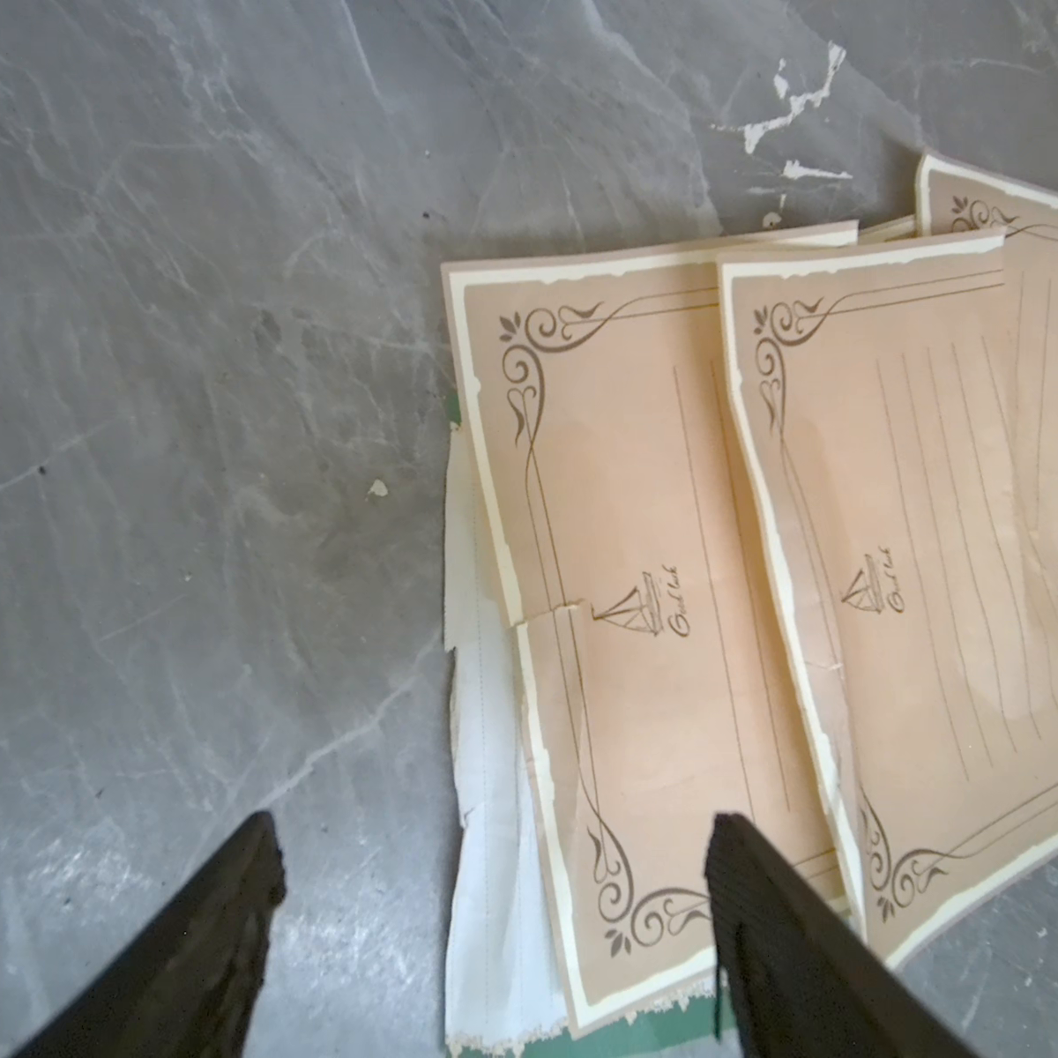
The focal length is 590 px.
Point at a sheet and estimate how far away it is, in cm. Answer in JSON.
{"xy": [961, 747], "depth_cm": 18.1}
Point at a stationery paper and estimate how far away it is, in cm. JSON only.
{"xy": [661, 718], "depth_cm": 16.2}
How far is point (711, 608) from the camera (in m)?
0.169
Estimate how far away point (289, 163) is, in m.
0.154
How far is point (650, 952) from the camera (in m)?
0.154
